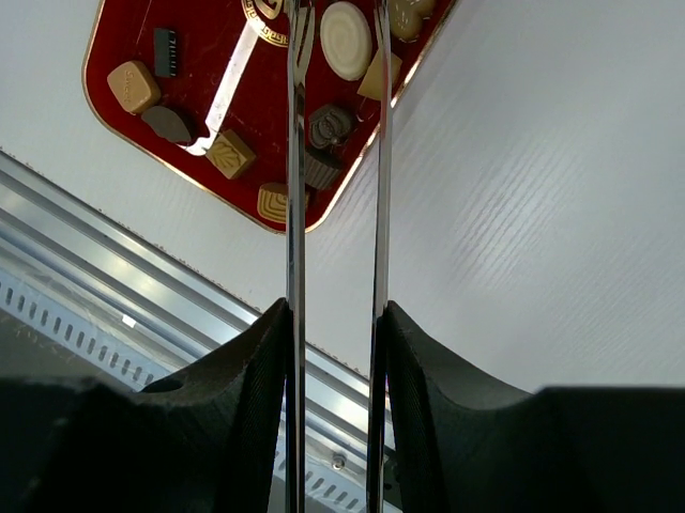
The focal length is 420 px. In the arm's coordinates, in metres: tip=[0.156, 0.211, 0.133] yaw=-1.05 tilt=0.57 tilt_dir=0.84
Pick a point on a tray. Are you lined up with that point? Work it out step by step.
Tray: at (210, 29)
Spot straight below the gripper: (377, 224)
Gap right in the image ≈ -0.099 m
Gap up in the image ≈ 0.111 m
Image right, in the arm's axes = (cos(yaw), sin(yaw)) = (cos(-1.05), sin(-1.05)) = (0.498, -0.867)
Image up, in the arm's axes = (-sin(yaw), cos(yaw)) = (0.867, 0.498)
Move = gap right × image right + gap up × image up = -0.099 × (0.498, -0.867) + 0.111 × (0.867, 0.498) = (0.047, 0.141) m
New position = tip + move = (0.156, 0.211) + (0.047, 0.141) = (0.203, 0.352) m
Distance to move = √(0.047² + 0.141²) = 0.149 m
Lined up (within 0.02 m)? 0.149 ≥ 0.02, so no
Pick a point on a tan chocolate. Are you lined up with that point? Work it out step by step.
Tan chocolate: at (132, 82)
Spot straight below the gripper: (377, 224)
Gap right in the image ≈ -0.148 m
Gap up in the image ≈ 0.082 m
Image right, in the arm's axes = (cos(yaw), sin(yaw)) = (cos(-1.05), sin(-1.05)) = (0.498, -0.867)
Image up, in the arm's axes = (-sin(yaw), cos(yaw)) = (0.867, 0.498)
Move = gap right × image right + gap up × image up = -0.148 × (0.498, -0.867) + 0.082 × (0.867, 0.498) = (-0.003, 0.169) m
New position = tip + move = (0.156, 0.211) + (-0.003, 0.169) = (0.153, 0.380) m
Distance to move = √((-0.003)² + 0.169²) = 0.169 m
Lined up (within 0.02 m)? 0.169 ≥ 0.02, so no
